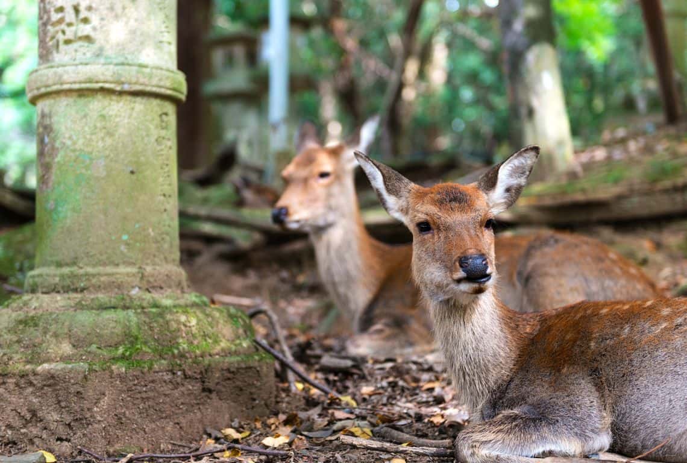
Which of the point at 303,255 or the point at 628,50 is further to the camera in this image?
the point at 628,50

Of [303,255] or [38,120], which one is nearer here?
[38,120]

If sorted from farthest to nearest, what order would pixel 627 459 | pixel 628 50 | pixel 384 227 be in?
pixel 628 50 → pixel 384 227 → pixel 627 459

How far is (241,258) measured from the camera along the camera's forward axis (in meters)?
9.50

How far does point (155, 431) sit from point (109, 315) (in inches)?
25.7

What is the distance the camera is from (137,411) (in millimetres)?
3801

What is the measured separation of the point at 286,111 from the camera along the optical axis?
12.7 m

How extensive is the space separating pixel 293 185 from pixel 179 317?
3.19 m

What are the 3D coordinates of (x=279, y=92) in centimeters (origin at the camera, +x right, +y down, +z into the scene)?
(-107, -234, 1261)

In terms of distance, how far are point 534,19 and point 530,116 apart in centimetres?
111

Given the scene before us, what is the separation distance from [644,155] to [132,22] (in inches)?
255

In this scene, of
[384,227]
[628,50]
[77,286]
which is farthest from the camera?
[628,50]

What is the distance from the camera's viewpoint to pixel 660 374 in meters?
3.38

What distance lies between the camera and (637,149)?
9.33 meters

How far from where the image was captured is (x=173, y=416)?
3922mm

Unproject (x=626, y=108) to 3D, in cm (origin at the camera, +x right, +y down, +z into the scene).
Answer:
(652, -282, 1723)

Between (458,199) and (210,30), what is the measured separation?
1473cm

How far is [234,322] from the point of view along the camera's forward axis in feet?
14.6

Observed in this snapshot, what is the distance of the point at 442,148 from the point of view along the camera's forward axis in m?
23.5

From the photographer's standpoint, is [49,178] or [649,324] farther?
[49,178]

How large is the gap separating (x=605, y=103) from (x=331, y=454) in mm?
17416

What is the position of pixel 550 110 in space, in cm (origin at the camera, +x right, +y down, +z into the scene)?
(237, -139, 858)

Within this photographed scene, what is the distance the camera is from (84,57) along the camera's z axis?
13.8ft
